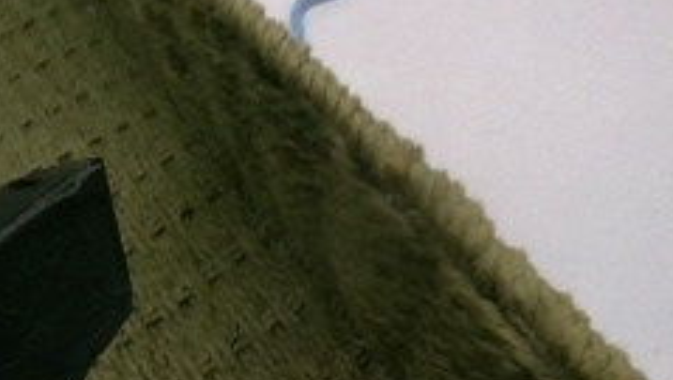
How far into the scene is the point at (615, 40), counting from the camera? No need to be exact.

27 cm.

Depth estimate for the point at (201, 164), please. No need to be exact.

23 cm.

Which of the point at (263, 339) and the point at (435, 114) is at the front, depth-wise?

The point at (263, 339).

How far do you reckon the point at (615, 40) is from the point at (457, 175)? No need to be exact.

11 cm.

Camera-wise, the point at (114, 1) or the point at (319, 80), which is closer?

The point at (319, 80).

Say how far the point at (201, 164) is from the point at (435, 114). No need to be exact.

9 cm.

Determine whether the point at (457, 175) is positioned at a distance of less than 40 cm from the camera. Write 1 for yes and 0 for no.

1

